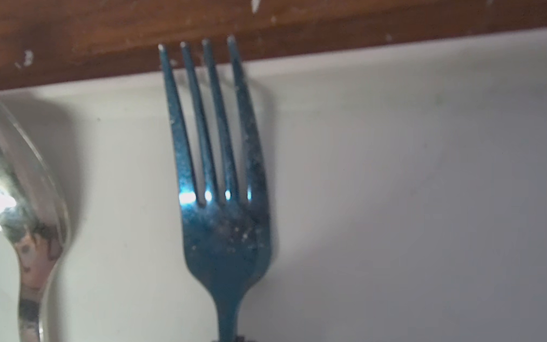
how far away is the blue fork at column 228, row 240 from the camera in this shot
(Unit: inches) Around 3.6 inches.
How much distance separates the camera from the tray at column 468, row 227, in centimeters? Around 8.8 centimeters.
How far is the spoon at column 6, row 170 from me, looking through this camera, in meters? Around 0.092 meters.
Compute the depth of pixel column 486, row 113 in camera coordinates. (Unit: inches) Around 3.3 inches.
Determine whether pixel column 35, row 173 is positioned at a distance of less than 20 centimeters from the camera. Yes.
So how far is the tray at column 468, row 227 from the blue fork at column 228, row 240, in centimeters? Around 5.3 centimeters.
